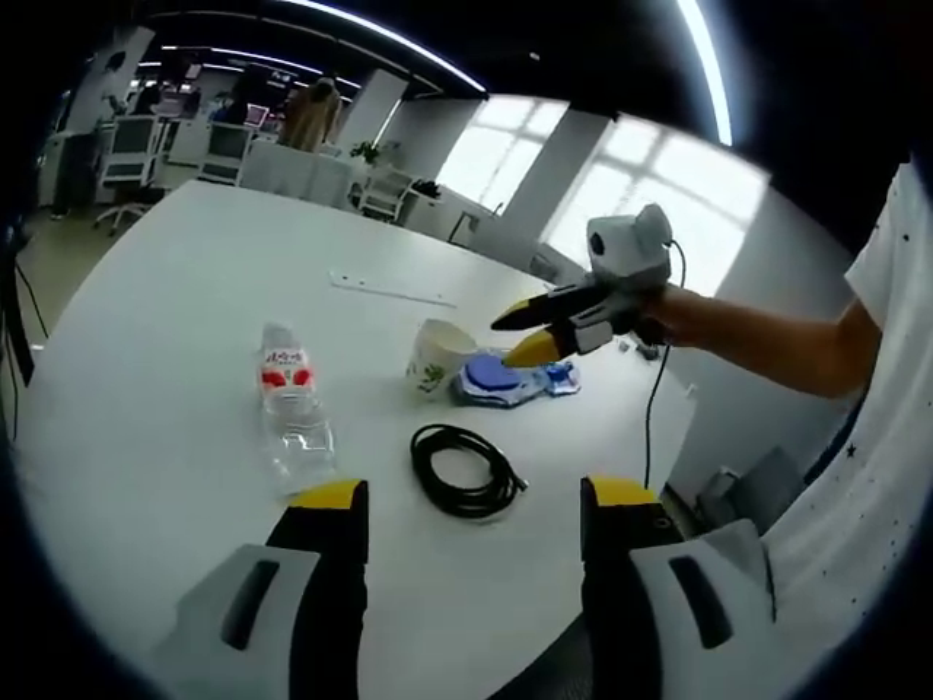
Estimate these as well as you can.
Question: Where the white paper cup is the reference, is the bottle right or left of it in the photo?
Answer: left

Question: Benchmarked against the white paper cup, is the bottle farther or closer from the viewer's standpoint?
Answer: closer

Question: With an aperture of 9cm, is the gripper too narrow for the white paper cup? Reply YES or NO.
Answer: NO

